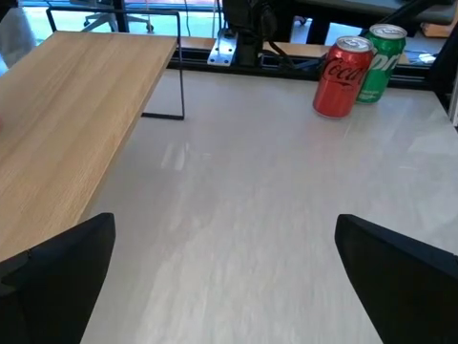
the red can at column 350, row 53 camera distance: 45 cm
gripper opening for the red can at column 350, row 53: 6 cm
